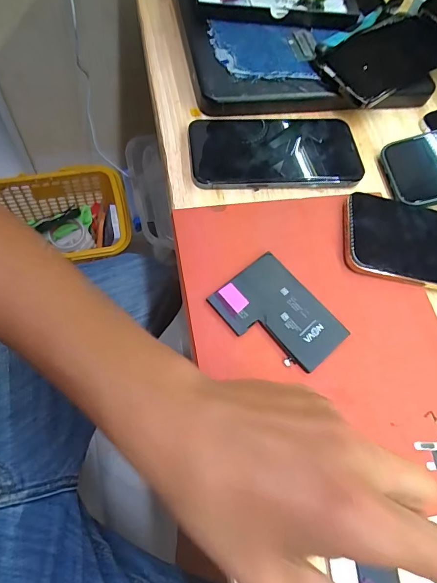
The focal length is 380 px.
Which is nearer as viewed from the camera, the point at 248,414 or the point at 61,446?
the point at 248,414

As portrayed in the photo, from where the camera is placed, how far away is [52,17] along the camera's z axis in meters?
0.626

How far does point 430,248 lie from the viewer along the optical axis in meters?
0.320

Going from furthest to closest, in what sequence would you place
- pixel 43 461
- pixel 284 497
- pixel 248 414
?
pixel 43 461
pixel 248 414
pixel 284 497

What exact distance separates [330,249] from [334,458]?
0.195 metres

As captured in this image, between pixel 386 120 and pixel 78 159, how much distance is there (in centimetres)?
82.9

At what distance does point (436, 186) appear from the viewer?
0.336 meters

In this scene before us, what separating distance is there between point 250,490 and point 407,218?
0.273 metres

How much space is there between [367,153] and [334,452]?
0.312 m

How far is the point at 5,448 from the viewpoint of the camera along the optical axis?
378 mm

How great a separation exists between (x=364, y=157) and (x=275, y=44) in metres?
0.143

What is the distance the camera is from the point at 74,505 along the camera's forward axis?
0.398 metres

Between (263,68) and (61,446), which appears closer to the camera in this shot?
(263,68)

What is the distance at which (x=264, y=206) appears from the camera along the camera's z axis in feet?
1.063

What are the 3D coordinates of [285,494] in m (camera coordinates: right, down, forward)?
(0.024, 0.074, 0.143)

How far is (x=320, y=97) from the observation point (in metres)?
0.368

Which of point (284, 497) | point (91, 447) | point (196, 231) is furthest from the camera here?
point (91, 447)

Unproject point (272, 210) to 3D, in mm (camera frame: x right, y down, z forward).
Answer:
(46, -69, 321)

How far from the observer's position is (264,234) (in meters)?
0.309

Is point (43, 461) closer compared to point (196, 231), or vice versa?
point (196, 231)

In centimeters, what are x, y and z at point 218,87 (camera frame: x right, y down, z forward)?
(0.0, -19.2, 34.6)

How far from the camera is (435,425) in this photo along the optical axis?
0.274 metres

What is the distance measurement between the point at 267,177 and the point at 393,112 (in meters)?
0.177
